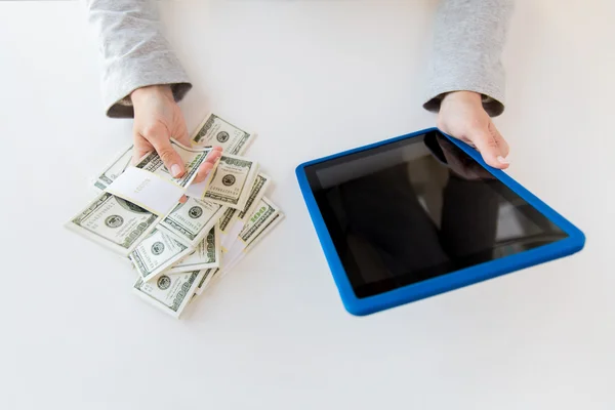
Question: For a two-finger grasp, how wide is the hundred dollar bill near <114, 222> (millimeters)? A rough figure will do.
Answer: About 66mm

Question: What's the overall length of the blue tablet case near <448, 278> (millimeters)? A rough figure will do.
Answer: About 264mm

Question: How wide is the blue tablet case near <448, 278>, so I know how far to open the claw (millimeters)? A rough figure will do.
Answer: About 166mm

